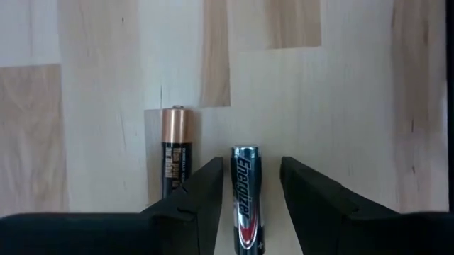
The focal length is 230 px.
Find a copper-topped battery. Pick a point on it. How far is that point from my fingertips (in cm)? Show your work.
Where the fingertips would meet: at (250, 170), depth ~ 11.0 cm
Copper-topped battery: at (177, 115), depth ~ 9.4 cm
Forward = object depth - fingertip depth = 9.4 - 11.0 = -1.6 cm
Right of the fingertips ~ -3.1 cm
Down from the fingertips ~ -2.5 cm
Total distance = sqrt(forward**2 + right**2 + down**2) = sqrt((-1.6)**2 + (-3.1)**2 + (-2.5)**2) = 4.3 cm
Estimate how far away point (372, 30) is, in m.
0.092
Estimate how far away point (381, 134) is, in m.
0.095
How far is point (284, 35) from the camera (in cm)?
9.5
